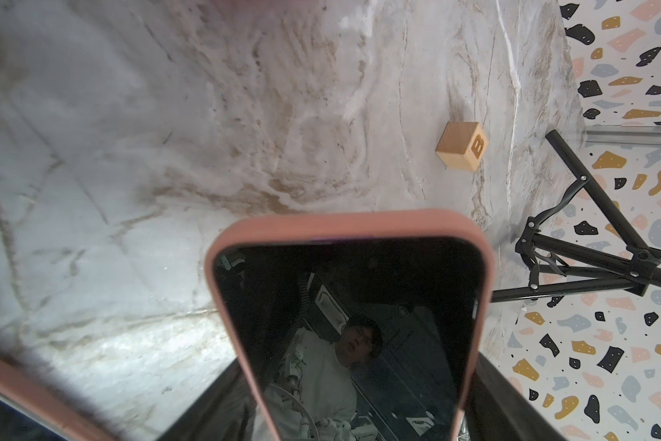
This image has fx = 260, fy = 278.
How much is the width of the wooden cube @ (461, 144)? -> 40 millimetres
